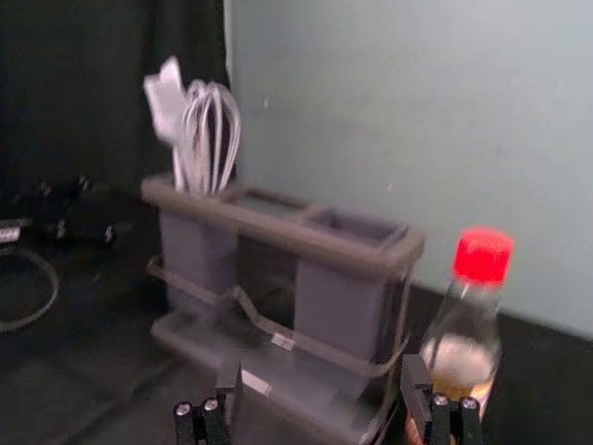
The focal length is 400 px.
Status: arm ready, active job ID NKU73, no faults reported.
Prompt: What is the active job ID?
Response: NKU73

Prompt: how far away is the bottle seen at (463, 354) from the spot at (454, 75)
Report lengths in centimeters.
Response: The 3D distance between the spot at (454, 75) and the bottle seen at (463, 354) comes to 58.1 cm.

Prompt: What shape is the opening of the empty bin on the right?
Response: Roughly rectangular

Prompt: Let me know the depth of the spot at (306, 32). Report lengths in centimeters.
Response: The spot at (306, 32) sits 81.2 cm from the camera.

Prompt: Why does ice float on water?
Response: Ice floats because water expands as it freezes, making ice less dense than liquid water.

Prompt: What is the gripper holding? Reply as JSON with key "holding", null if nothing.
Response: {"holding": null}

Prompt: Along the viewing direction, how far away is the bottle seen at (463, 354) (centimeters)?
Response: The distance from the camera to the bottle seen at (463, 354) is 24.5 cm.

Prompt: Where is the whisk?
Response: The whisk is standing in the left bin of the rack, next to a white utensil.

Prompt: Tell me the distance between the camera and the spot at (213, 6). Report lengths in centimeters.
Response: Looking through the camera, the spot at (213, 6) is about 86.1 cm away.

